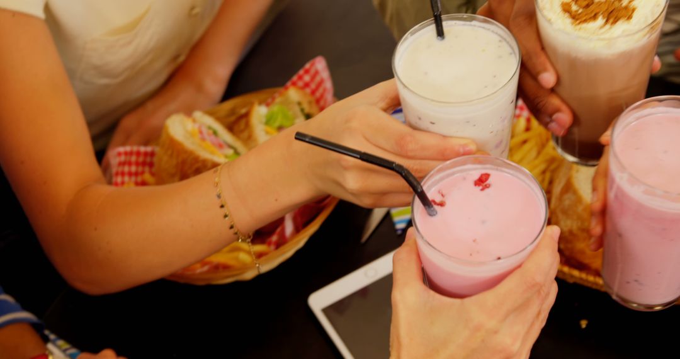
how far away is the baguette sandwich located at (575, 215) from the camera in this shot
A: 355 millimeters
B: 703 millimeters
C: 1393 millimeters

B

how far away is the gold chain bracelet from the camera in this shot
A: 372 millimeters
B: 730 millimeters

B

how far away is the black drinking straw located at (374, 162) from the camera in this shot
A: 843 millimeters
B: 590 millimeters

B

